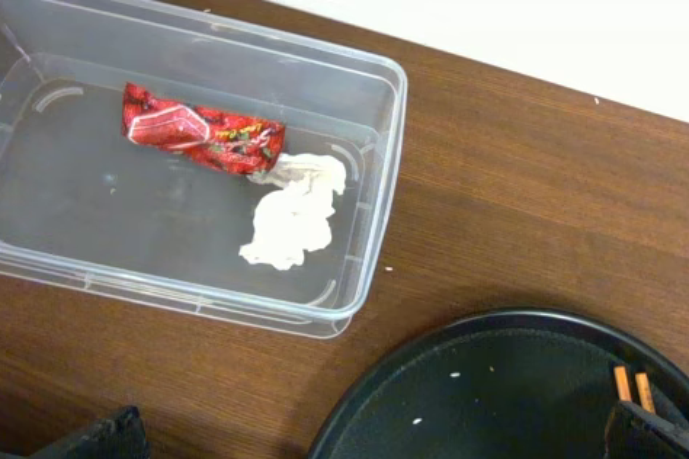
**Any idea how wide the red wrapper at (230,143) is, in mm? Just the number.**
45

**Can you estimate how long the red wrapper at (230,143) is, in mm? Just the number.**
132

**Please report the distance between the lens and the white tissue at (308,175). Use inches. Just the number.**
14.7

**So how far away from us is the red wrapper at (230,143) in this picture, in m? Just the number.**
0.380

